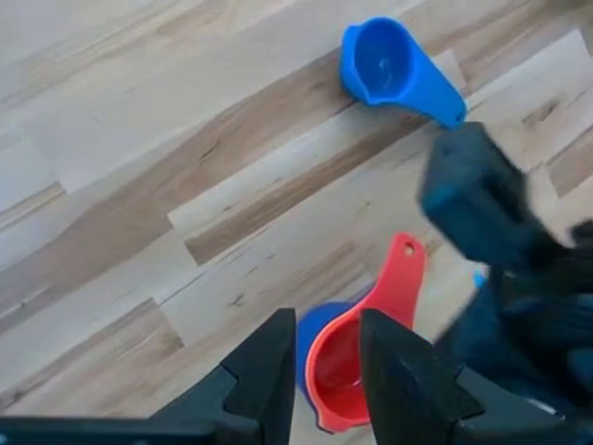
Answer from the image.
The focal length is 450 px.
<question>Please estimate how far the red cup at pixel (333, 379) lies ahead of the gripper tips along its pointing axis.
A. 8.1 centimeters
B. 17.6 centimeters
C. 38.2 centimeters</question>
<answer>B</answer>
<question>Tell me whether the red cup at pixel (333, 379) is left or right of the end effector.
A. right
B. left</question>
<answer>A</answer>
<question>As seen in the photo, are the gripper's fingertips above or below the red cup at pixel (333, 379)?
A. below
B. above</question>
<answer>B</answer>
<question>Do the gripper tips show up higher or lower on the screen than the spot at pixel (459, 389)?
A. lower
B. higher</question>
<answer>B</answer>
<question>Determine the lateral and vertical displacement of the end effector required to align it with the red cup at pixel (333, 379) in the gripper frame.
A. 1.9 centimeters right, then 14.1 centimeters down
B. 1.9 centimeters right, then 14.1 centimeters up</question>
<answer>A</answer>
